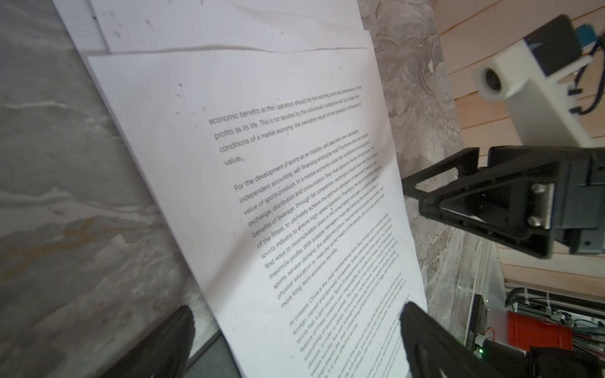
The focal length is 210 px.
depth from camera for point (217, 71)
0.111 meters.
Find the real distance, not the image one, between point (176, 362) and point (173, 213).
0.055 meters.
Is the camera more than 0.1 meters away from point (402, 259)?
Yes.
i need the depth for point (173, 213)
0.096 meters.
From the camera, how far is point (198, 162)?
0.103 meters.
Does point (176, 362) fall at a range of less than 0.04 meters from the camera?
No.
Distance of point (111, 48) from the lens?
0.084 meters.
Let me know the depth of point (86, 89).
0.079 meters.
